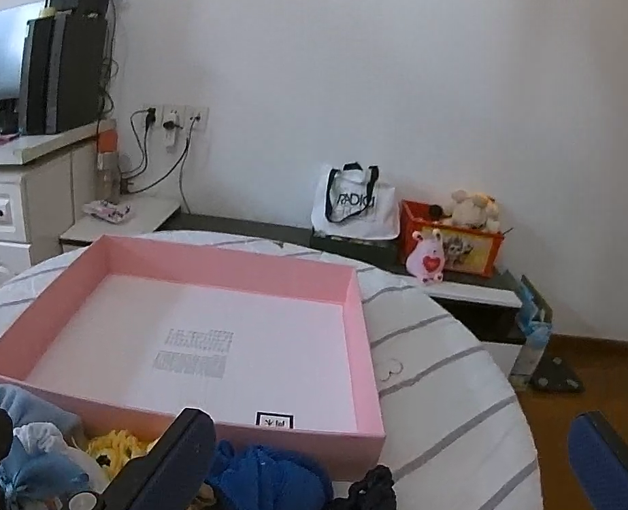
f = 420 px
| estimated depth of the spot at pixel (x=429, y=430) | 315 mm |
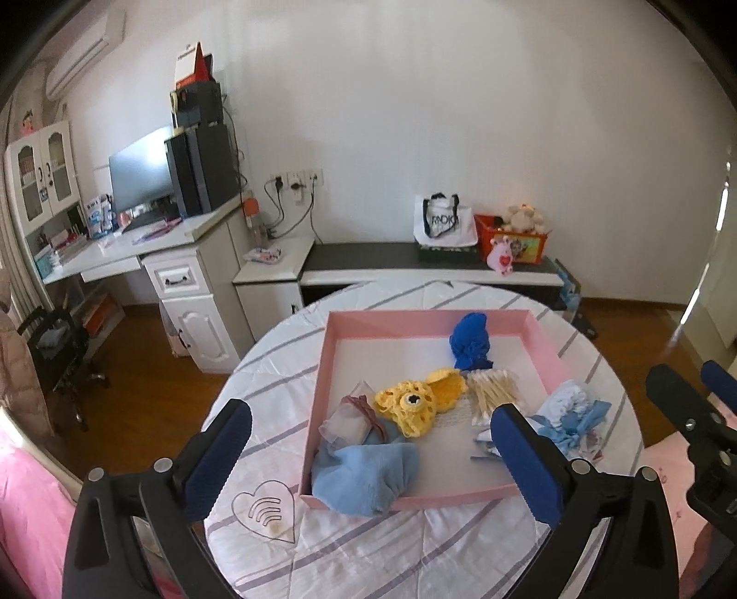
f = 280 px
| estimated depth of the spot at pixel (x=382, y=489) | 212 mm |
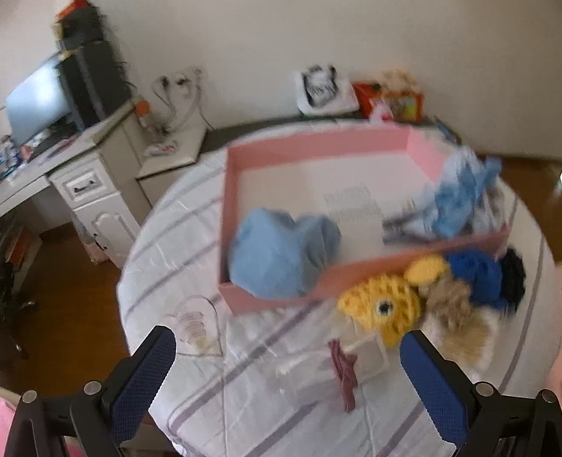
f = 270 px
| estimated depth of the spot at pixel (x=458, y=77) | 1339 mm |
